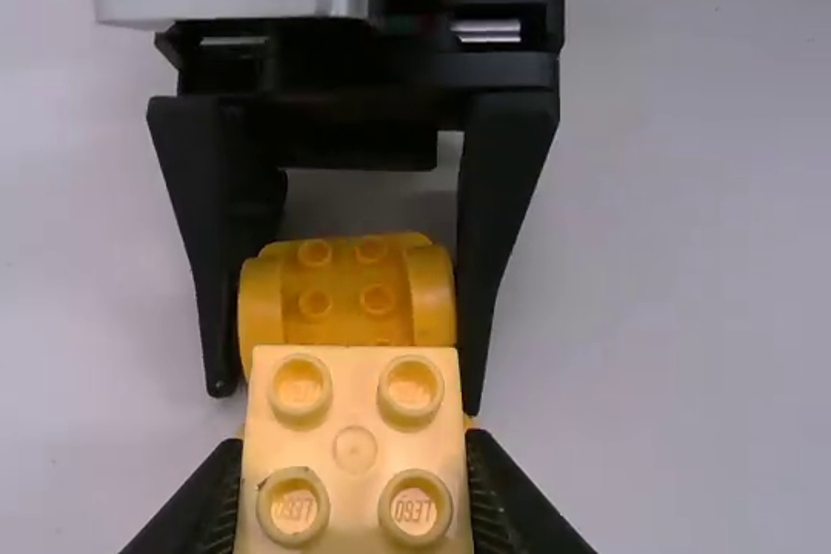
| measured fingertip distance to the pale yellow block at (354, 539) | 16 mm. |
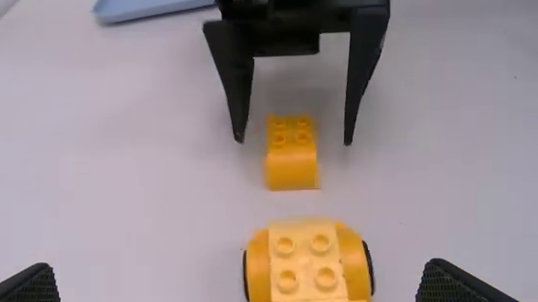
| measured fingertip distance to the block at (292, 152) | 148 mm. |
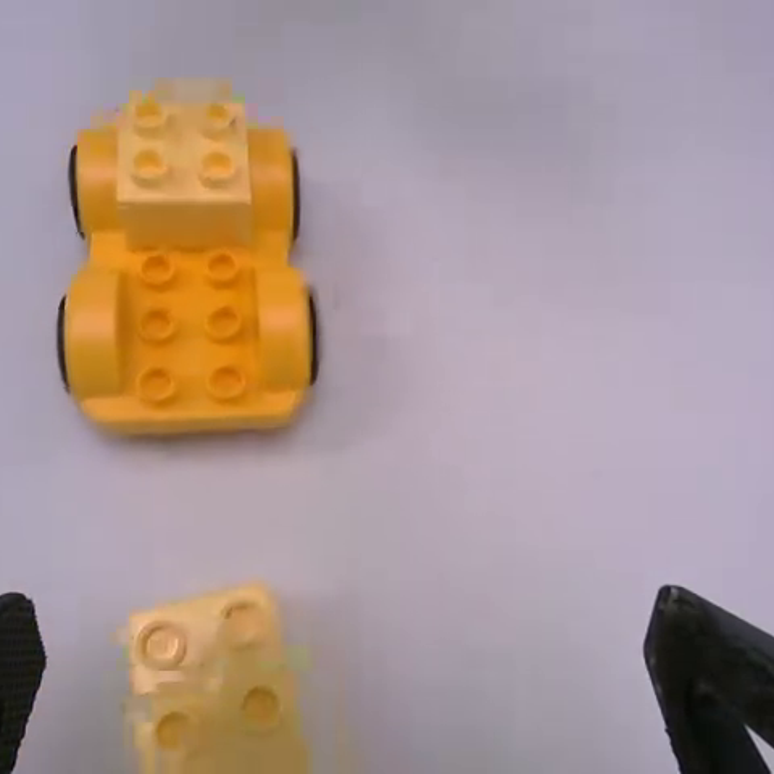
| measured fingertip distance to the pale-yellow plastic block at (183, 192) | 105 mm. |
